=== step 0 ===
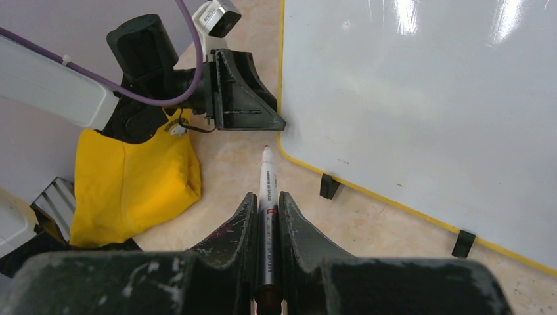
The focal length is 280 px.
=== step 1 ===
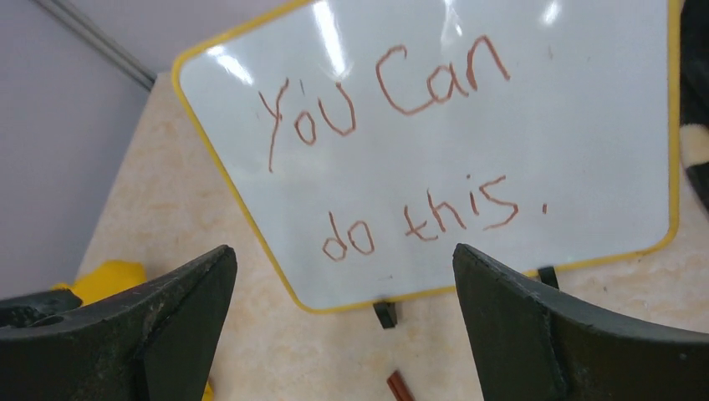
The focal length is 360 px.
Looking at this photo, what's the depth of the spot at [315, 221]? approx. 13.2 in
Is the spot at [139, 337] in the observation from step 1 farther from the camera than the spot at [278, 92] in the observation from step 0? no
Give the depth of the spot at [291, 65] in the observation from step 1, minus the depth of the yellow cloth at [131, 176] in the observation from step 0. -8.0 in
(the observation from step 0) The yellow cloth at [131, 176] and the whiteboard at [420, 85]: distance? approx. 17.6 in
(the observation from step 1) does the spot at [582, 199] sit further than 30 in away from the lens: no
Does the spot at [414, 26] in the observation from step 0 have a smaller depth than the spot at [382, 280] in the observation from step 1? yes
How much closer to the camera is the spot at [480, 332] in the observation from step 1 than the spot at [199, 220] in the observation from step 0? 12.8 in
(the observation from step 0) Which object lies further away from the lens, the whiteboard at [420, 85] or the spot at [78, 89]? the spot at [78, 89]
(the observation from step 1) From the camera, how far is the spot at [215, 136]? approx. 12.2 in
